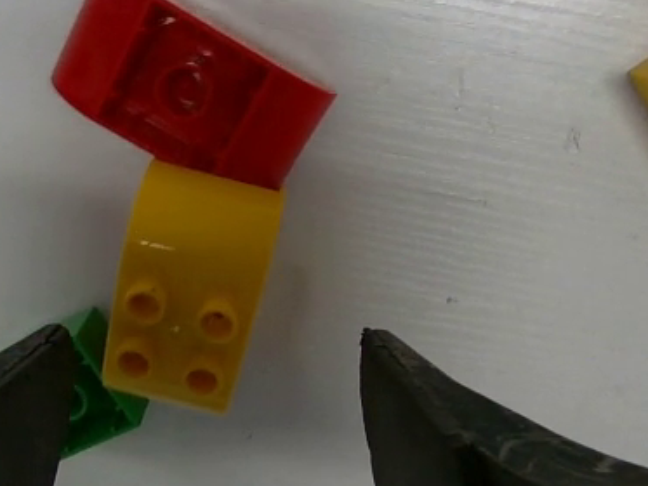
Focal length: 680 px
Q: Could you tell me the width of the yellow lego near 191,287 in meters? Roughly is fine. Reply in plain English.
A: A gripper closing on the yellow lego near 191,287 needs an opening of about 0.03 m.
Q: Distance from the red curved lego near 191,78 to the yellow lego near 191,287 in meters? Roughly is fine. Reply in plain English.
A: From the yellow lego near 191,287 to the red curved lego near 191,78 it is 0.05 m.
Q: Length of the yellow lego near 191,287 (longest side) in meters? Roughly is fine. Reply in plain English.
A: The physical length of the yellow lego near 191,287 comes to roughly 0.06 m.
